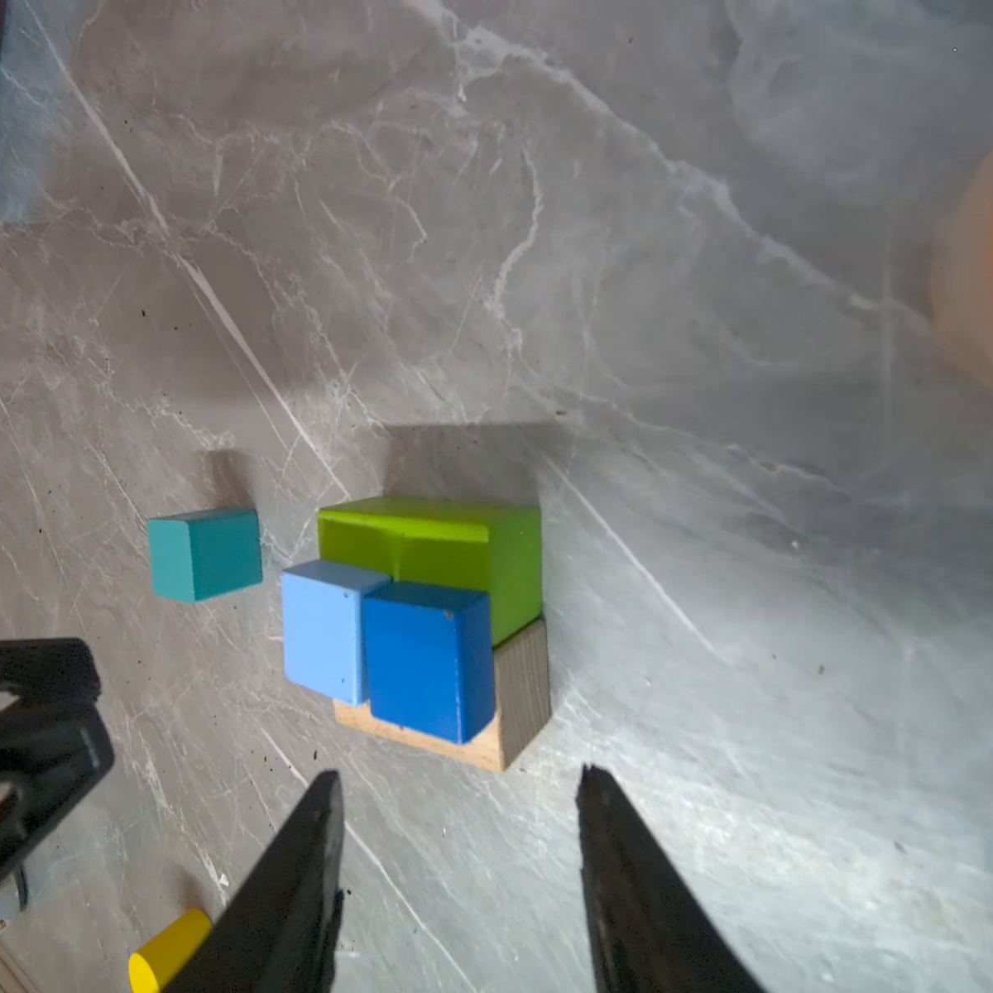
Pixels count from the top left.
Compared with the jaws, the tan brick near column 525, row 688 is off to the right.
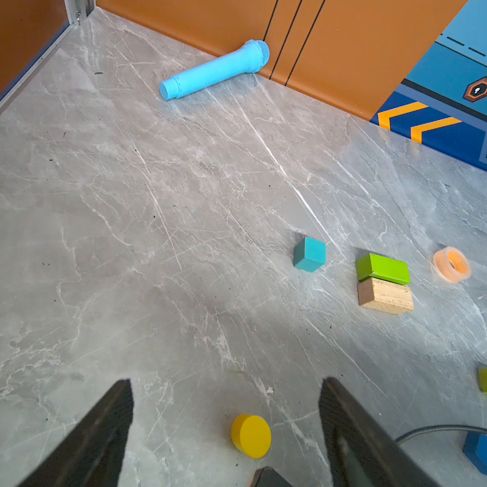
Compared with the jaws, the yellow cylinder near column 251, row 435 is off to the right.
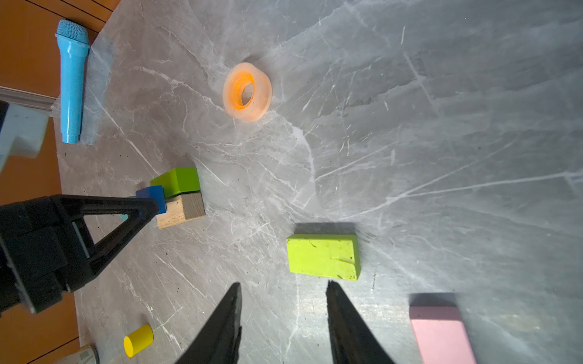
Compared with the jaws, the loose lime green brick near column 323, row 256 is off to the right.
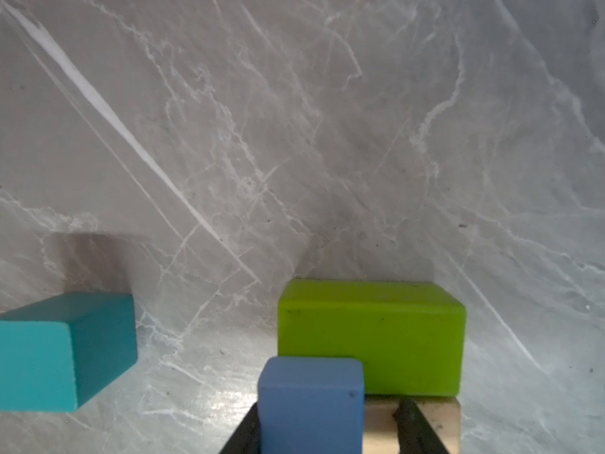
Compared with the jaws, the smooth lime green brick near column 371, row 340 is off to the right.
